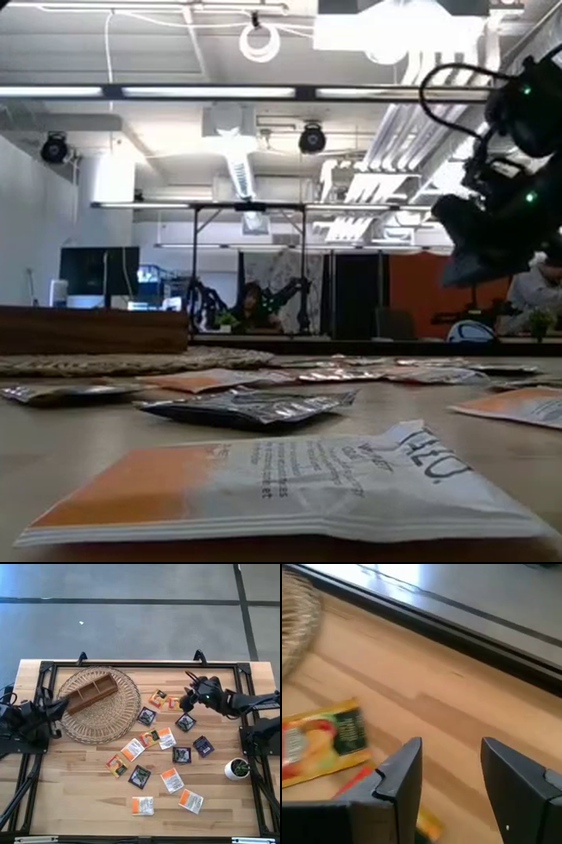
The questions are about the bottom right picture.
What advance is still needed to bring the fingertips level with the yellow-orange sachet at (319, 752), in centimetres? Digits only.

8

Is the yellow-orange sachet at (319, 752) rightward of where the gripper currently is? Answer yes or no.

No.

